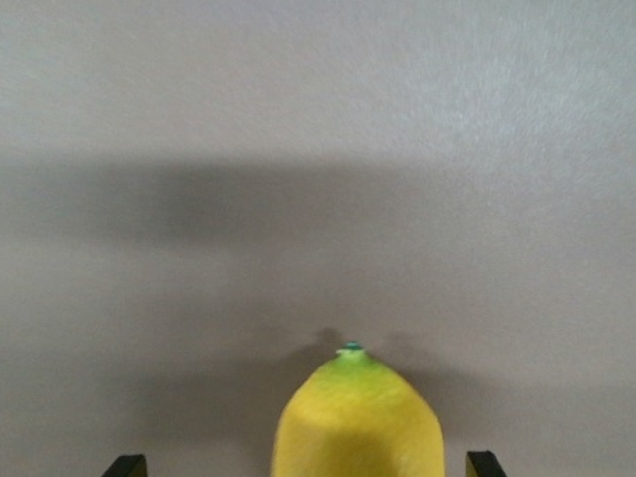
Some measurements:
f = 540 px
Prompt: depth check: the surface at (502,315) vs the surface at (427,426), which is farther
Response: I'd go with the surface at (502,315).

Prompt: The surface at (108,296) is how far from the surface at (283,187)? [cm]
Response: roughly 8.1 cm

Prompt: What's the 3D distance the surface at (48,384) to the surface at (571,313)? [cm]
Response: They're about 20.6 cm apart.

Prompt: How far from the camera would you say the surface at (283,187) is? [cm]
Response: 19.6 cm from the camera.

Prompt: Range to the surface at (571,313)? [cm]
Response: The depth is 19.2 cm.

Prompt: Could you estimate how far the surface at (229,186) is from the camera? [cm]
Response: 19.8 cm from the camera.

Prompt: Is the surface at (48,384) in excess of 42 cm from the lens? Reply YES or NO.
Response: NO

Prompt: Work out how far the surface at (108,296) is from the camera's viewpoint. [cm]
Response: It's 21.0 cm away.

